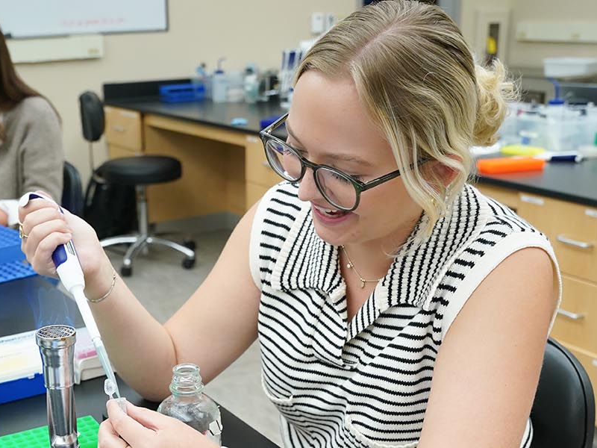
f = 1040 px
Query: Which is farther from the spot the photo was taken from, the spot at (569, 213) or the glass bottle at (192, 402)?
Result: the spot at (569, 213)
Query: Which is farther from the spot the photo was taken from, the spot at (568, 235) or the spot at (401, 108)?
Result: the spot at (568, 235)
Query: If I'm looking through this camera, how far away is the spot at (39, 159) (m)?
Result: 2.06 m
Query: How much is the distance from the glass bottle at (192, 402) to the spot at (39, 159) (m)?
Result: 1.15 m
